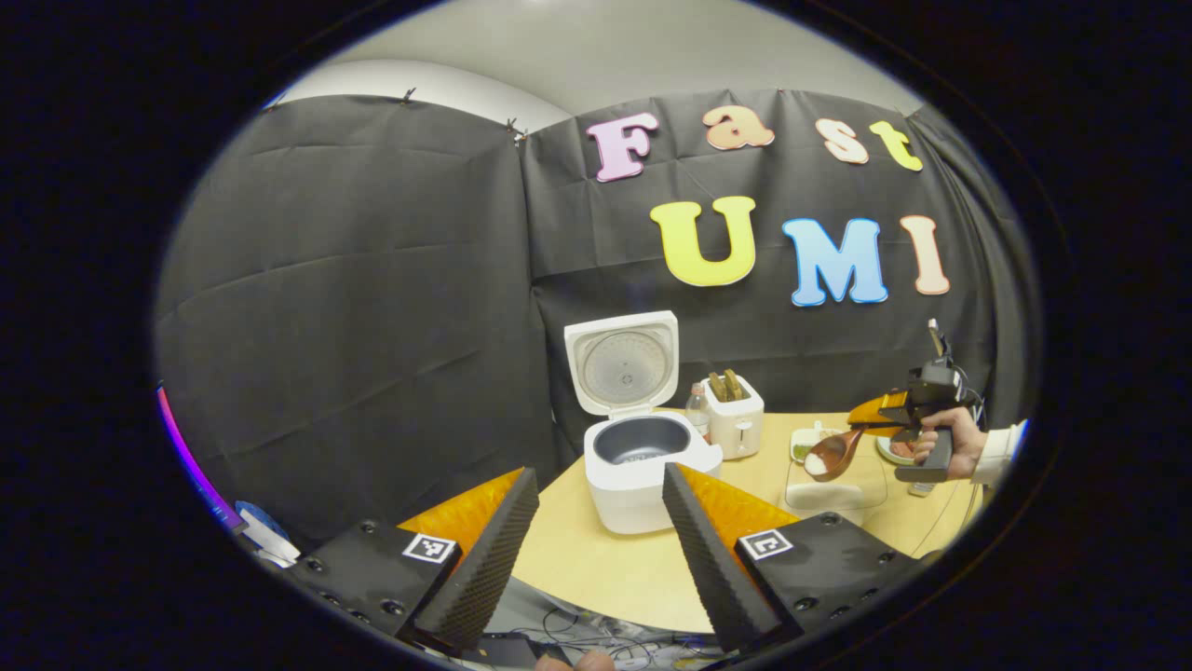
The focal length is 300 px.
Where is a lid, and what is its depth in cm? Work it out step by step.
Pixel: (622, 348)
Edge pixels: (572, 373), (677, 357)
Size in pixels = √((677 - 572)² + (373 - 357)²) = 106 px
Real size ≈ 24.6 cm
Depth = focal length · real size / size in pixels = 300 · 24.6 / 106 = 69.6 cm
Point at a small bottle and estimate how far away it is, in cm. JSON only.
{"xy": [697, 403], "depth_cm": 68.9}
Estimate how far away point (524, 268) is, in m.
1.148
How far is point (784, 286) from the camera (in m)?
0.820
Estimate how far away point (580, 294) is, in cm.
113.3
